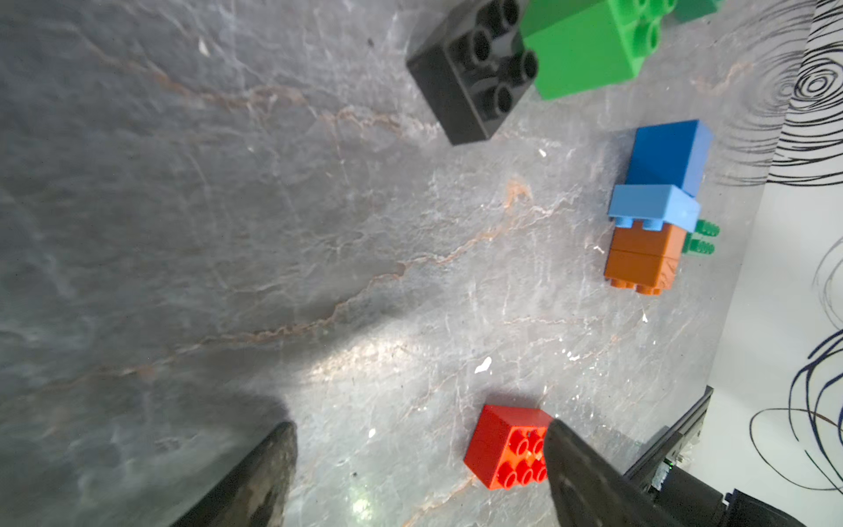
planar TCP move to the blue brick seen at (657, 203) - right 14.2 cm / up 4.0 cm
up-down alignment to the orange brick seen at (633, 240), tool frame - up 1.3 cm
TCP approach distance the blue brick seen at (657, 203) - 11.0 cm
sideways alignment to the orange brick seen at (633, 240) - right 14.5 cm
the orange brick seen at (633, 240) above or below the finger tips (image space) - above
